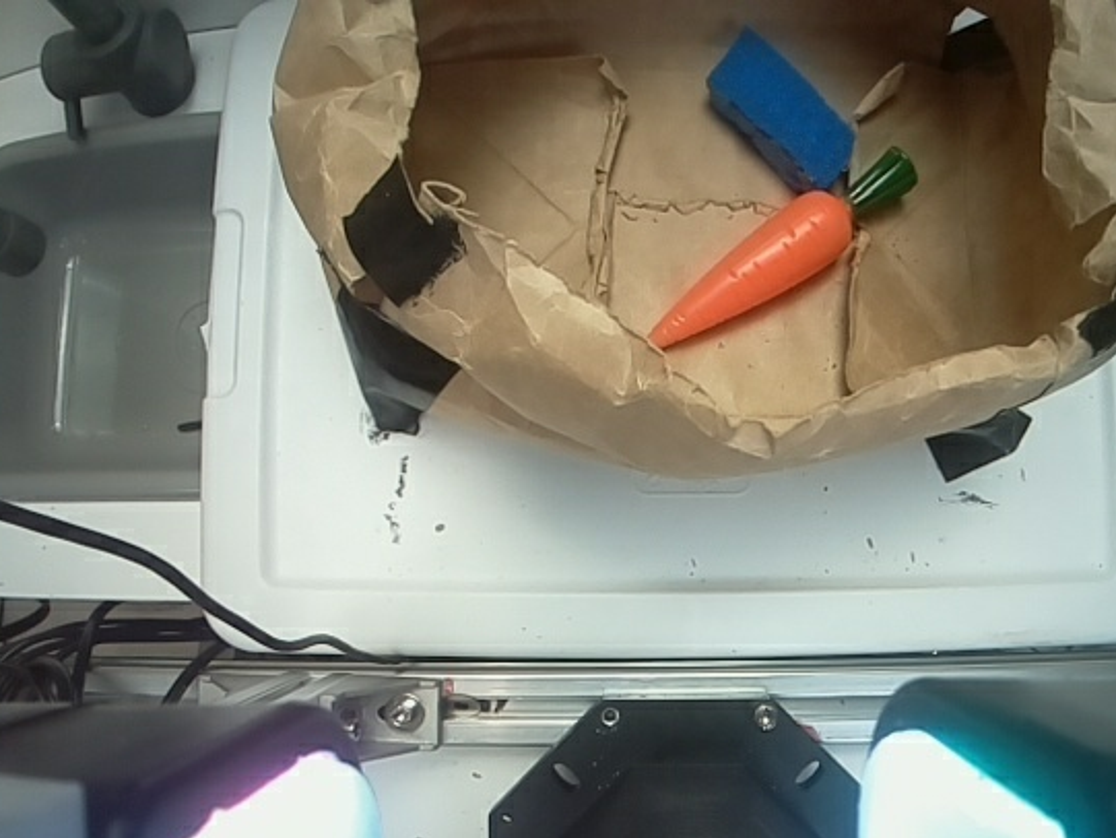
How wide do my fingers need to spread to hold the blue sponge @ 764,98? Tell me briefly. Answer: The width across the blue sponge @ 764,98 works out to 3.1 centimetres.
